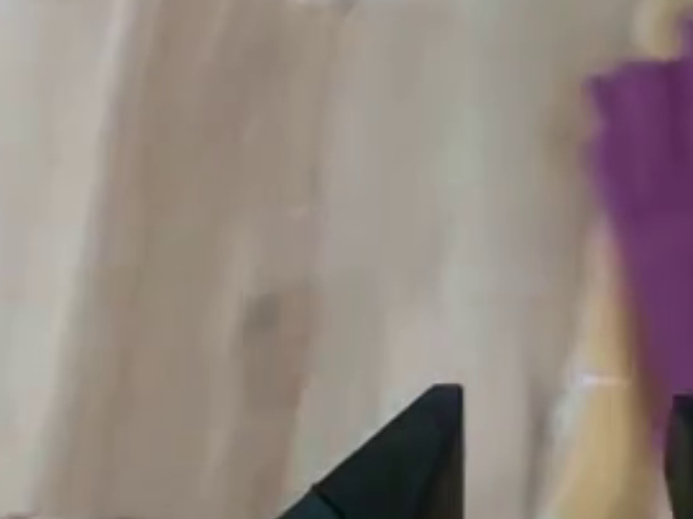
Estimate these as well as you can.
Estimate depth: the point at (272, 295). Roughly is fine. 190 millimeters.
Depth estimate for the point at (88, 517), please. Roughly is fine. 177 millimeters.
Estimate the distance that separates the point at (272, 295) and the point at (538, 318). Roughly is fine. 59 millimeters.
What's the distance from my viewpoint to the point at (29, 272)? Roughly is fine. 199 millimeters.
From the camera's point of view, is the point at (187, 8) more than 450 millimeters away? No.
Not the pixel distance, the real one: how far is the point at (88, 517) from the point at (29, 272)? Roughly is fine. 57 millimeters.
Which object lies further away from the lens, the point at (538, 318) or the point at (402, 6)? The point at (402, 6).
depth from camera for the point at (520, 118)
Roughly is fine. 198 millimeters.
